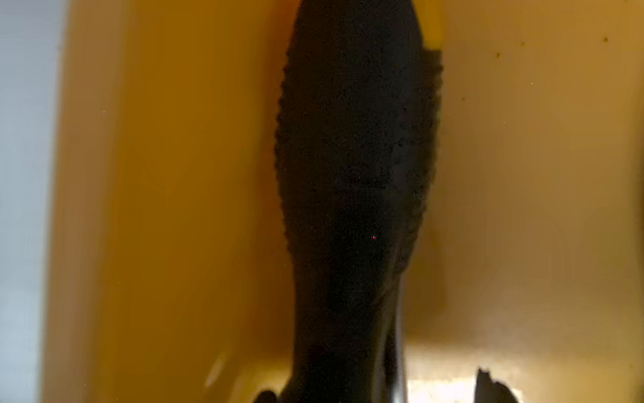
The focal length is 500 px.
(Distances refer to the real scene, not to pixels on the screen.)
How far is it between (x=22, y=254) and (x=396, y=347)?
0.281 feet

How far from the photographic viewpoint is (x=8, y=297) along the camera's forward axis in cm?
12.7

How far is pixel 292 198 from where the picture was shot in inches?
3.49

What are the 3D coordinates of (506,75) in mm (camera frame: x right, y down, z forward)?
(40, -25, 102)

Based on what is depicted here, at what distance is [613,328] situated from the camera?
11.5 centimetres

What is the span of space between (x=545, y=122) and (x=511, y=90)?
0.40 inches

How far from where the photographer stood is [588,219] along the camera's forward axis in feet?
0.36

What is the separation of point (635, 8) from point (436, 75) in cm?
5.1

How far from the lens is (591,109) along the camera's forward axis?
0.10 metres

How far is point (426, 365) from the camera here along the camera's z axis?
0.397ft

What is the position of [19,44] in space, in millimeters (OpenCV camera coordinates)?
(-63, -32, 111)

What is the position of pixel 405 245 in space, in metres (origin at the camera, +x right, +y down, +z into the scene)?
(0.015, 0.007, 0.089)

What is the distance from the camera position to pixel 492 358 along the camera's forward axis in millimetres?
119

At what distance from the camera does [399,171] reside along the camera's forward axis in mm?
83

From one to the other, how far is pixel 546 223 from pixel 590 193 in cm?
1.2

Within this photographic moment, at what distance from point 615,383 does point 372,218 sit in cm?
7.8

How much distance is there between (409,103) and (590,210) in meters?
0.06

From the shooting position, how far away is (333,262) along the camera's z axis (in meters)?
0.09
